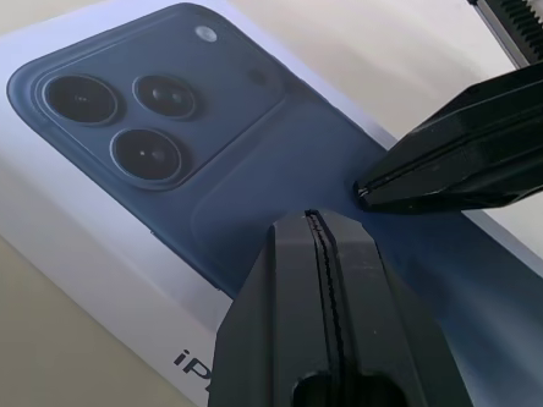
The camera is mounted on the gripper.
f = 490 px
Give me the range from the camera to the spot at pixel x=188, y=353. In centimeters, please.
9.6 cm
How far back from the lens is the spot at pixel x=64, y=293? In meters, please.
0.108 m
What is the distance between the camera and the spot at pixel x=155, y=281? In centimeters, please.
8.8 cm
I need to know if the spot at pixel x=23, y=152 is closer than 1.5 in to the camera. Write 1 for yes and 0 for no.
0
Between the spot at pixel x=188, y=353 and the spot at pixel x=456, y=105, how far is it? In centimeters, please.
9.0 cm
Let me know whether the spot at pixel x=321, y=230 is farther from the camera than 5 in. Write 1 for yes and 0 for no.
0
